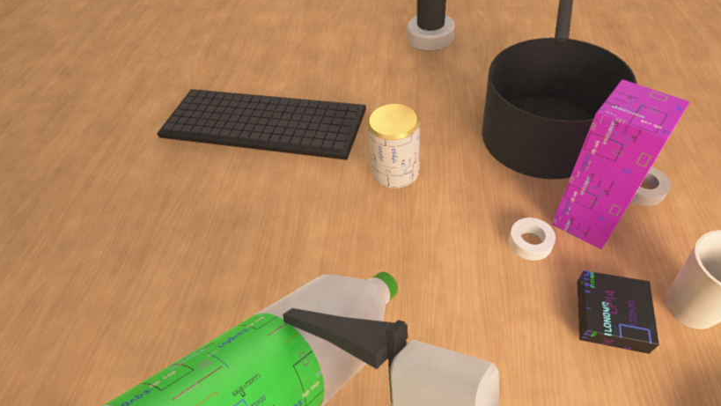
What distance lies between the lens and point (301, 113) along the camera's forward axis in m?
0.79

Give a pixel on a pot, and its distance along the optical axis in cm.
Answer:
[550,92], 76.4 cm

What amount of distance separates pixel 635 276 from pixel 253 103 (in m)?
0.67

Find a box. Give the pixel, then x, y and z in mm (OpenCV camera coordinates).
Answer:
[616,159], at (278, -47, 478)

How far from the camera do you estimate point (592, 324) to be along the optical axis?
49.3cm

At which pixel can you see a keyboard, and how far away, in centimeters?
[266, 123], 78.3 centimeters

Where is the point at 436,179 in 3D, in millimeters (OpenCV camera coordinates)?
(117, -37, 686)

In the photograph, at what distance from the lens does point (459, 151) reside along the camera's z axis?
718 mm

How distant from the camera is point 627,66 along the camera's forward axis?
2.074ft

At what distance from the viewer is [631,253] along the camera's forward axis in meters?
0.57

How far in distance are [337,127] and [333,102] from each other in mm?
72

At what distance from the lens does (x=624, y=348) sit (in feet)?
1.64

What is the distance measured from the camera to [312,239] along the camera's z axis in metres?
0.64

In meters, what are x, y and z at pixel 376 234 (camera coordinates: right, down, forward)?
(0.022, 0.045, 0.632)

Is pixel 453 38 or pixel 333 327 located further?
pixel 453 38

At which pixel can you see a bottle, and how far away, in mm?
(261, 362), 291 mm

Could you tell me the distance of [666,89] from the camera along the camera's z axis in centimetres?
76.2

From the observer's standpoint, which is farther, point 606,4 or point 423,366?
point 606,4

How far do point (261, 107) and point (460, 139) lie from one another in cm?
36.4

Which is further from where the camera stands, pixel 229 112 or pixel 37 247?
pixel 229 112

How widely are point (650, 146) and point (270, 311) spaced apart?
40.0 cm
